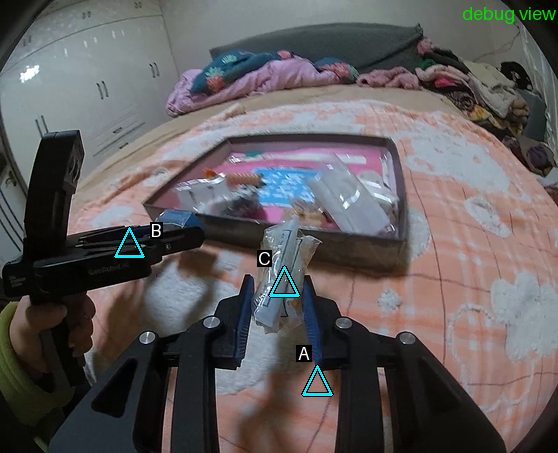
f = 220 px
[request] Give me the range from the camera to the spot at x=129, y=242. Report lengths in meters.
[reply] 0.117 m
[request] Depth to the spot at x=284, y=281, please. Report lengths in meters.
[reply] 0.111 m
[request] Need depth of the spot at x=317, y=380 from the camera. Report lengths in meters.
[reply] 0.114 m
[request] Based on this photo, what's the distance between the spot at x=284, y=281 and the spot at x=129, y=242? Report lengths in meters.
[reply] 0.104 m
